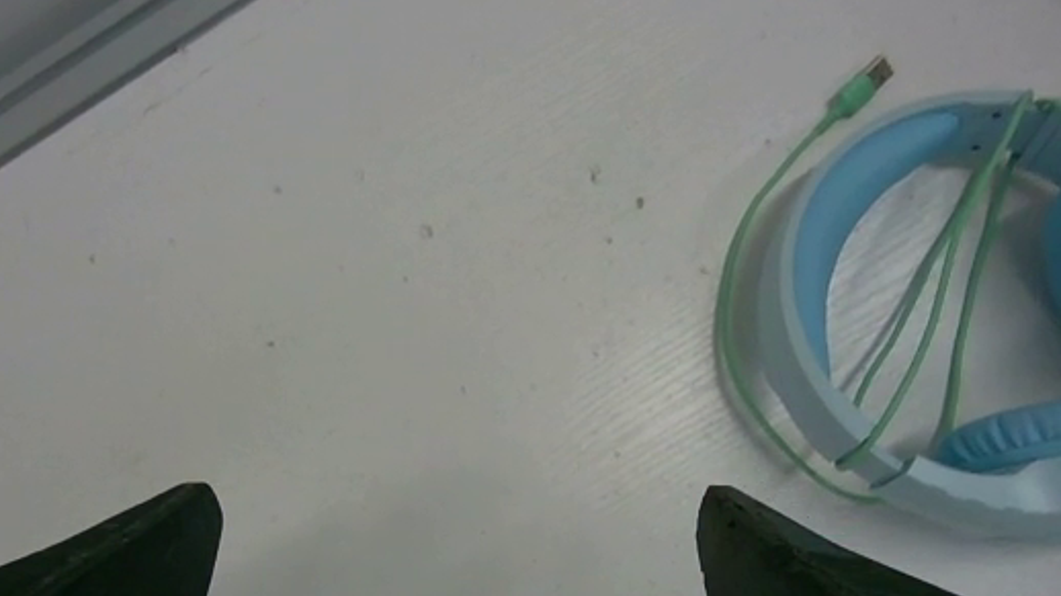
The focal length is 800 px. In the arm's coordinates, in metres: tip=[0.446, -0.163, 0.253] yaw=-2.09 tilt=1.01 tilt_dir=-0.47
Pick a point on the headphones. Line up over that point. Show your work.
Headphones: at (1045, 470)
Where the gripper would land: (515, 510)
Error right in the image ≈ 0.204 m
Error up in the image ≈ 0.013 m
Image right, in the arm's axes = (cos(yaw), sin(yaw)) = (cos(-2.09), sin(-2.09)) = (-0.496, -0.868)
Image up, in the arm's axes = (-sin(yaw), cos(yaw)) = (0.868, -0.496)
Move = error right × image right + error up × image up = 0.204 × (-0.496, -0.868) + 0.013 × (0.868, -0.496) = (-0.090, -0.184) m
New position = tip + move = (0.446, -0.163) + (-0.090, -0.184) = (0.356, -0.347) m
Distance to move = √((-0.090)² + (-0.184)²) = 0.205 m
Lined up to begin with (within 0.02 m)? 0.205 ≥ 0.02, so no
